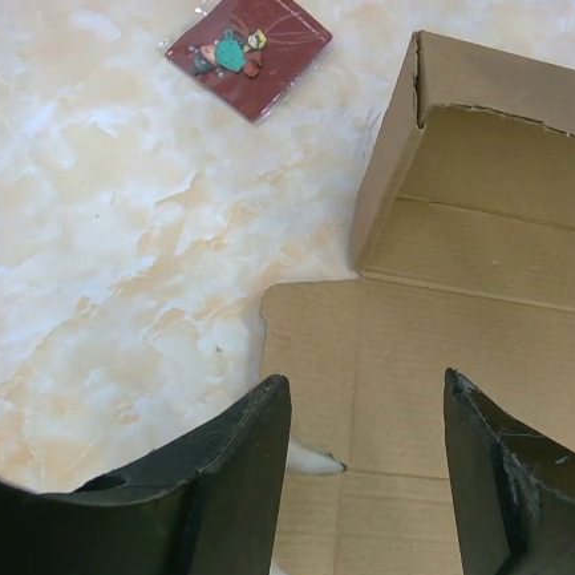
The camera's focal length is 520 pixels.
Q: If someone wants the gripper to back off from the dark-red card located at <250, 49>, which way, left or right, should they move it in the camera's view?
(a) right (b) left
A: (a)
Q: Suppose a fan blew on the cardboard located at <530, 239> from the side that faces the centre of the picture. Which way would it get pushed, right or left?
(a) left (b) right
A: (b)
